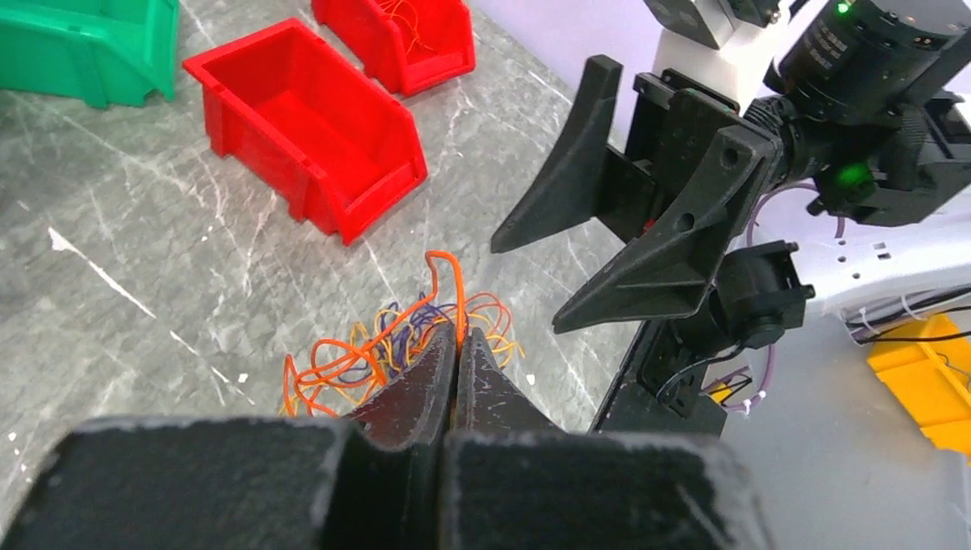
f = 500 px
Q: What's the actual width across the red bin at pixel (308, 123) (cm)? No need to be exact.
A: 13 centimeters
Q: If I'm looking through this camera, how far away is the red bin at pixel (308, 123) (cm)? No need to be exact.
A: 49 centimeters
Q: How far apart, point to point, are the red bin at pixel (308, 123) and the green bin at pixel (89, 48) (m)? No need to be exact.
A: 0.18 meters
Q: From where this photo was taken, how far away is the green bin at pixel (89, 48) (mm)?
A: 362 millimeters
